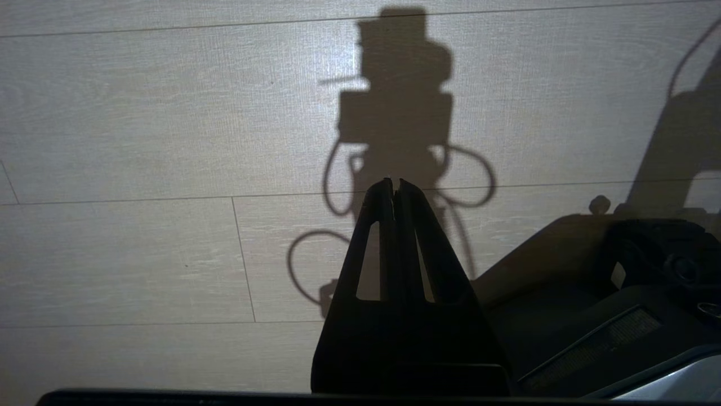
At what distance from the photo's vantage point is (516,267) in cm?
48.9

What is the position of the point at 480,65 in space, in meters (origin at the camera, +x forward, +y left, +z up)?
(0.401, -0.131, 0.156)

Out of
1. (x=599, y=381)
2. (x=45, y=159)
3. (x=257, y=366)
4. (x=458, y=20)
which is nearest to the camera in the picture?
(x=599, y=381)

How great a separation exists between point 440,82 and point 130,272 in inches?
18.85

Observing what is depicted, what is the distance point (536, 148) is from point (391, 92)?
0.606ft

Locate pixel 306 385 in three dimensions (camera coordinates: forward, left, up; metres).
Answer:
(0.572, 0.086, -0.280)

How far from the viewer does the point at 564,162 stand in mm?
438

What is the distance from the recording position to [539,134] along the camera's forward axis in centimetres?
42.7

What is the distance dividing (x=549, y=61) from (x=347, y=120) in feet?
0.76

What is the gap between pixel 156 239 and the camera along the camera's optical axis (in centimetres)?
48.4

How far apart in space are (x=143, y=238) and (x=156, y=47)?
242 millimetres

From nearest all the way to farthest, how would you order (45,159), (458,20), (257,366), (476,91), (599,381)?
(599,381)
(458,20)
(476,91)
(45,159)
(257,366)

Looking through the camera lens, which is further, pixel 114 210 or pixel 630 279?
pixel 114 210

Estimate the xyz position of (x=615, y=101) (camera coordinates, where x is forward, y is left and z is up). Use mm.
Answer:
(411, -289, 120)

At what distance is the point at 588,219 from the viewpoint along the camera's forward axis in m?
0.46

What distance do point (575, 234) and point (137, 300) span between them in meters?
0.61

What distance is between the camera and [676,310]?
27.4 cm

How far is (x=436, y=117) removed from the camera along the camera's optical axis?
1.384ft

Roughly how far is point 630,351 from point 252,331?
17.92 inches

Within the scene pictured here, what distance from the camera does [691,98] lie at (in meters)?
0.41

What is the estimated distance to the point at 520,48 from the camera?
39.4cm

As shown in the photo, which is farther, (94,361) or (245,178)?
(94,361)

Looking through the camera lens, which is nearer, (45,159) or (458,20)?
(458,20)
